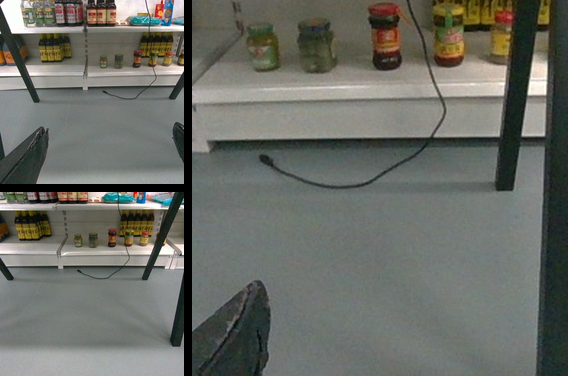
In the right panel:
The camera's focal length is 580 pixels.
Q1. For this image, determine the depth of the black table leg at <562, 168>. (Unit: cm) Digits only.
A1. 58.9

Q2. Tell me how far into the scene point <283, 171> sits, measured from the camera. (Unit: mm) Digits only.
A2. 1298

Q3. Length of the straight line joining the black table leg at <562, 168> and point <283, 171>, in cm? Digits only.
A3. 81.3

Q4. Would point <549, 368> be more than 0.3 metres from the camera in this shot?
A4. yes

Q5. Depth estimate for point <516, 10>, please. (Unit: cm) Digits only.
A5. 85.6

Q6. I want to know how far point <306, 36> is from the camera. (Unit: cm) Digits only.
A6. 125.9

